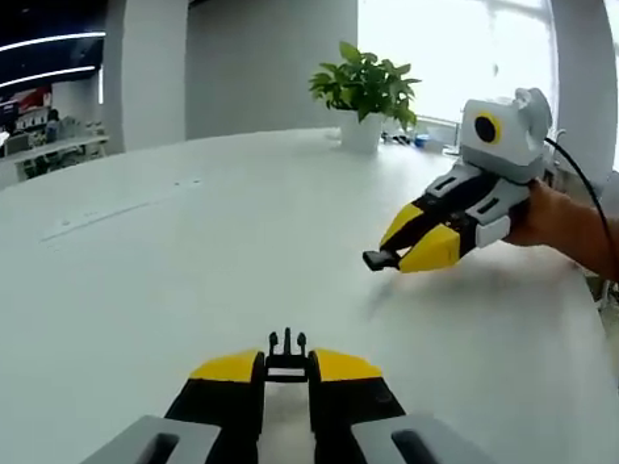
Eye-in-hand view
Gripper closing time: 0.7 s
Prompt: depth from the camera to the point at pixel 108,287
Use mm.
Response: approx. 177 mm

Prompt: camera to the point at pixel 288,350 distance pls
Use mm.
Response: approx. 128 mm

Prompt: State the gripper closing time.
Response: The gripper closing time is 0.7 s.

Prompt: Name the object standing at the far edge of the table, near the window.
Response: It is a leafy green plant in a white pot.

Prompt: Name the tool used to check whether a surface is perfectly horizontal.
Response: A spirit level

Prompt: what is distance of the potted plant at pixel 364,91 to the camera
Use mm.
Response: approx. 735 mm

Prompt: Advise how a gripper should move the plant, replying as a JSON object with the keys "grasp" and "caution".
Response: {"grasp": "hold the pot firmly by its sides and keep it upright", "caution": "avoid squeezing or pulling the leaves, and do not tip out the soil"}

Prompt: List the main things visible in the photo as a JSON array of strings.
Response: ["white table", "potted plant", "hand-held gripper with yellow fingers", "person's arm", "black cable", "window", "wall", "pillar"]

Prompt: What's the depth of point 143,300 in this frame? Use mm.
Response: approx. 172 mm

